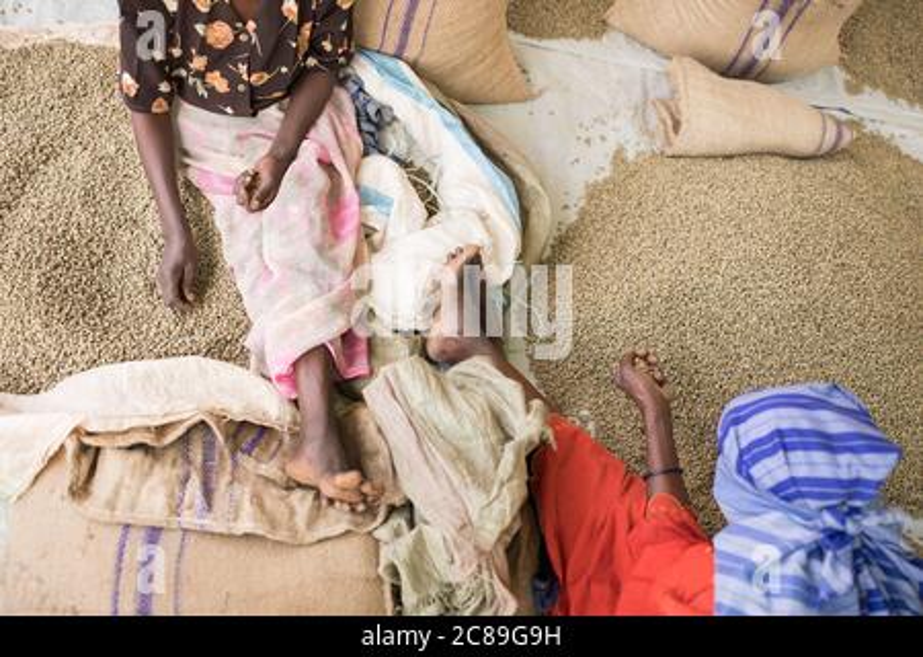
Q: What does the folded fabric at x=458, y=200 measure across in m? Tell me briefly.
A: In reality, the folded fabric at x=458, y=200 is 0.34 metres wide.
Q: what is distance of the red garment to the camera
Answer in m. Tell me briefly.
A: From the lens, the red garment is about 2.62 metres away.
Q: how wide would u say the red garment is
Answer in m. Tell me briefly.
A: The physical width of the red garment comes out to 0.43 metres.
